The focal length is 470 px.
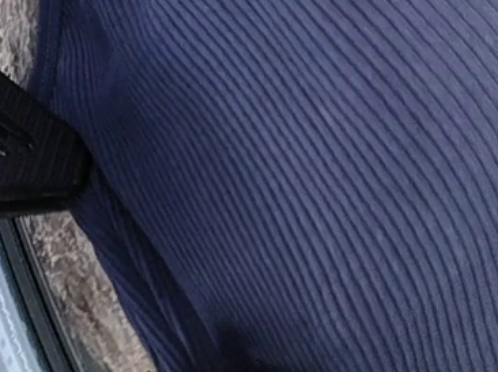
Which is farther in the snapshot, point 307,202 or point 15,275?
point 15,275

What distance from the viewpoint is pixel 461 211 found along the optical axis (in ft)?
0.20

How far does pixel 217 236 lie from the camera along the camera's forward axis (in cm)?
9.0

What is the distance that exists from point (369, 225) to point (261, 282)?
0.082 ft

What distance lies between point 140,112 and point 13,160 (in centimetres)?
3.5

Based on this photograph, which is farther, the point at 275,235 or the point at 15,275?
the point at 15,275

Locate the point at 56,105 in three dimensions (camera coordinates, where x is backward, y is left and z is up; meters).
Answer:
(-0.130, 0.058, 0.025)

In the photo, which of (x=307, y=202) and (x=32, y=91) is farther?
(x=32, y=91)

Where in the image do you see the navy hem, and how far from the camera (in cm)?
[346, 128], 6.9 cm

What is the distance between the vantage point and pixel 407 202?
0.214ft

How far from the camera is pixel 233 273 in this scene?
0.294 ft

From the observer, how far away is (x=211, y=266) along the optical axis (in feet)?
0.31

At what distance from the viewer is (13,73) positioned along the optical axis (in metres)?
0.17

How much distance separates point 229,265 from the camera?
9.0cm

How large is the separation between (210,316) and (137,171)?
0.120 ft

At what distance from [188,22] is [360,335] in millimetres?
66

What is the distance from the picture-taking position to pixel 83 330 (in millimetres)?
162

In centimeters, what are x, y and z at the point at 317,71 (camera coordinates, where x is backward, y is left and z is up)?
(-7.1, -1.1, 1.8)
